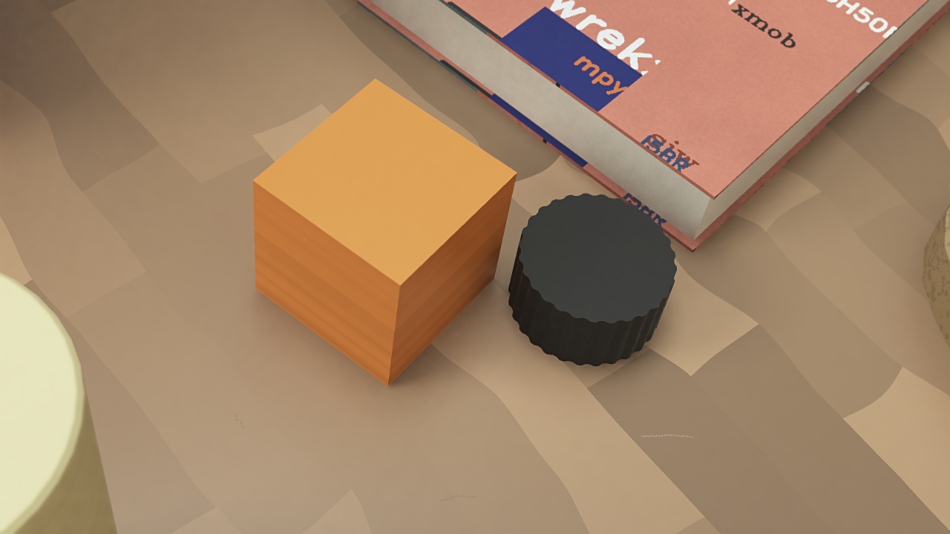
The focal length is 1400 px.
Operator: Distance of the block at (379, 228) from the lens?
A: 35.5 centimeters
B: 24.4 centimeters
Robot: B
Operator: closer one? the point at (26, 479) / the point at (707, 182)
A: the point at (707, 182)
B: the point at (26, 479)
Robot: B
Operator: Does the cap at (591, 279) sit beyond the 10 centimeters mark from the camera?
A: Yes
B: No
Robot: A
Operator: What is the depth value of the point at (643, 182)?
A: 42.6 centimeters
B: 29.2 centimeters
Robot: B
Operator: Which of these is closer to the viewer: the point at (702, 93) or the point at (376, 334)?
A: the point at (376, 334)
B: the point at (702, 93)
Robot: A
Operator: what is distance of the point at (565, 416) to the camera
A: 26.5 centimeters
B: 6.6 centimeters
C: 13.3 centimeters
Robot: A
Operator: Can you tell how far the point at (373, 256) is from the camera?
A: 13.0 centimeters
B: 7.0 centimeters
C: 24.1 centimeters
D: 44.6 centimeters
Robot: C
